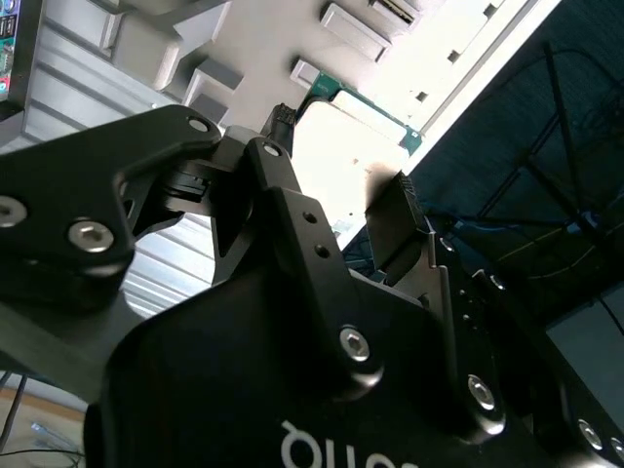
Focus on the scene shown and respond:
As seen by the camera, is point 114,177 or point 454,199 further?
point 454,199

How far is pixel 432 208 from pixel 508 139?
1.062 feet

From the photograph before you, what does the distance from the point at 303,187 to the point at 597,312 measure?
50.94 inches

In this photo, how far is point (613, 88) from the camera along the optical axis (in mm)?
1105

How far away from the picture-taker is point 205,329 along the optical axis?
0.215ft

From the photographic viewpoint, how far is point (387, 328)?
0.087 metres

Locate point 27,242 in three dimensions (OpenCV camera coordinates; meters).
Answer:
(-0.043, 0.001, 0.058)

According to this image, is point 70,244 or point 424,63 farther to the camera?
point 424,63

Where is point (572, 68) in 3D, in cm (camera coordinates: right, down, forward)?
(74.3, -46.4, 107.9)

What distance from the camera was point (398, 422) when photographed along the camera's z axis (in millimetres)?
69

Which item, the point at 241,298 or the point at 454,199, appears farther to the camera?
the point at 454,199

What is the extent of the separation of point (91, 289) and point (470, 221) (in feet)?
4.624

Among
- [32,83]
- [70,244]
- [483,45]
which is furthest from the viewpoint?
[32,83]

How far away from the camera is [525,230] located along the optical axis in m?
1.376

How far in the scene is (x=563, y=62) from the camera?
107.2cm

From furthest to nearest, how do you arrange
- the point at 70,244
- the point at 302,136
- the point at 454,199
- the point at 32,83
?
1. the point at 454,199
2. the point at 32,83
3. the point at 302,136
4. the point at 70,244

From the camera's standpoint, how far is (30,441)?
3.272ft

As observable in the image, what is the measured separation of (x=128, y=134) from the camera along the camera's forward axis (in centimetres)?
8.9

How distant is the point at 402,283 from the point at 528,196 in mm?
1395

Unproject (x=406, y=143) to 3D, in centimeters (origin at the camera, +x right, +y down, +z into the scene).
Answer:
(3.6, -3.4, 14.6)

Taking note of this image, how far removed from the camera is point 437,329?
9.1 cm

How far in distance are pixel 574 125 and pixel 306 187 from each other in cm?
133.8

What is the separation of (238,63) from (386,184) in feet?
0.752
